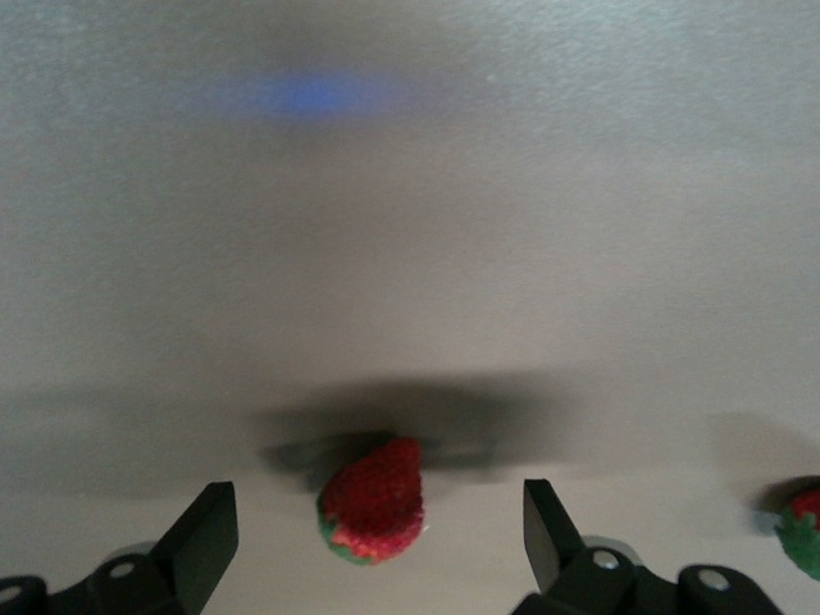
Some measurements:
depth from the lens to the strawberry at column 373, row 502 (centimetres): 14.5
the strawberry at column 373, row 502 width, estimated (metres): 0.032
